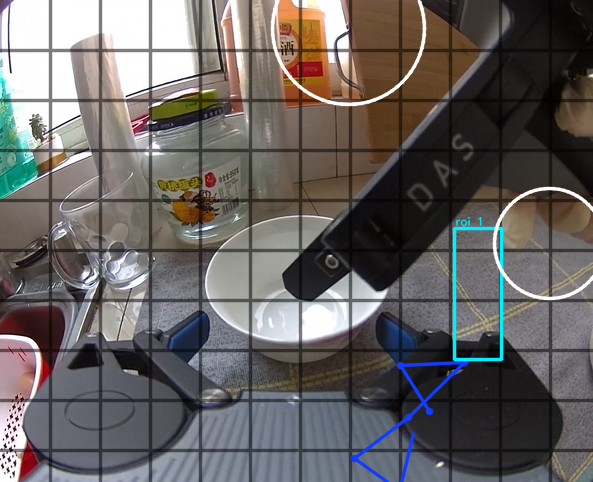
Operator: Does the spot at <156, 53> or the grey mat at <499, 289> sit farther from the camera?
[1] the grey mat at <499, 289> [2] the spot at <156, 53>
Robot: [2] the spot at <156, 53>
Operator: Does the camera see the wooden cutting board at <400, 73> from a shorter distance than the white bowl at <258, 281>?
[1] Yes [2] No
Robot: [2] No
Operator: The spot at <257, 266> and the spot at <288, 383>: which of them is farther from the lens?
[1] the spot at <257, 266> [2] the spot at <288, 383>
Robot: [1] the spot at <257, 266>
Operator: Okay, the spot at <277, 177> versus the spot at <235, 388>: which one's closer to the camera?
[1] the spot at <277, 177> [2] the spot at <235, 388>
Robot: [2] the spot at <235, 388>
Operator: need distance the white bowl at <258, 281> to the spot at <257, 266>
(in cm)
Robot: 1.1 cm
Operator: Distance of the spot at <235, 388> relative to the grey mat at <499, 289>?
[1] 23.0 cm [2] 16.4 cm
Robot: [1] 23.0 cm
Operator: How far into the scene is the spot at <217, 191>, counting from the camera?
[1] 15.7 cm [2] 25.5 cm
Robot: [2] 25.5 cm
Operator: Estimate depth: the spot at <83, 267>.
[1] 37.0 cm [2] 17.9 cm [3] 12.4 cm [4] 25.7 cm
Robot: [4] 25.7 cm
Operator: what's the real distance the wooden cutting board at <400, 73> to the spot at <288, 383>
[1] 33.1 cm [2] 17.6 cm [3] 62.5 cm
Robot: [1] 33.1 cm
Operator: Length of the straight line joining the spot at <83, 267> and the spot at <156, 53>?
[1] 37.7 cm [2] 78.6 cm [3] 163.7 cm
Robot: [1] 37.7 cm
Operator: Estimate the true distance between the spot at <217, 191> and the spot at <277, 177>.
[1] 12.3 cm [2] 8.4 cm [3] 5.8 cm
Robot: [2] 8.4 cm
